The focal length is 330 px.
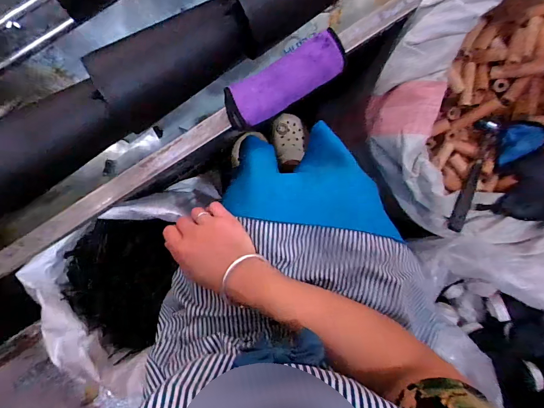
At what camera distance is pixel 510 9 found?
1.872ft

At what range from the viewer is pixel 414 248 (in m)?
0.631

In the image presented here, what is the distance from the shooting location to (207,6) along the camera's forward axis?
504 mm

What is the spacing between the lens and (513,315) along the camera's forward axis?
68.4 centimetres

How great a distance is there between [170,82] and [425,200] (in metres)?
0.474

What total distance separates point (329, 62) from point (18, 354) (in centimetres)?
102.0

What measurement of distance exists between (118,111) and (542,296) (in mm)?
732

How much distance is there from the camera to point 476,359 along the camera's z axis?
2.035 ft

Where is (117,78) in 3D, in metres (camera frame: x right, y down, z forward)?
(-0.230, -0.186, 0.485)

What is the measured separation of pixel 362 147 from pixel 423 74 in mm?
168

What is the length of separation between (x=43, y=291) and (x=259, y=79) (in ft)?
1.740

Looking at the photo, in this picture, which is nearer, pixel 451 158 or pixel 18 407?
pixel 451 158

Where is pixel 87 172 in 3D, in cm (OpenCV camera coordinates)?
(-42.9, -7.4, 76.2)

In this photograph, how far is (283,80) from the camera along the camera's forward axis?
499mm

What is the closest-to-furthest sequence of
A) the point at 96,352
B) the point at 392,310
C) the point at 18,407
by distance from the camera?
the point at 392,310, the point at 96,352, the point at 18,407

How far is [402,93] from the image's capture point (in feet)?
1.783

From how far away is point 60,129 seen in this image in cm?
51.3

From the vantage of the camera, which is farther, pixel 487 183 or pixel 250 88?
pixel 487 183

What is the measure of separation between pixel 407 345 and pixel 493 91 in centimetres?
48.6

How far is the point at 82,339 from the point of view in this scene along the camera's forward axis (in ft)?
1.959

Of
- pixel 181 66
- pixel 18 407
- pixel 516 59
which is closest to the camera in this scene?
pixel 181 66

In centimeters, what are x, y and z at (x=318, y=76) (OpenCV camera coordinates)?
(7.3, -19.8, 50.9)

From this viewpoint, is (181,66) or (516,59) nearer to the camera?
(181,66)
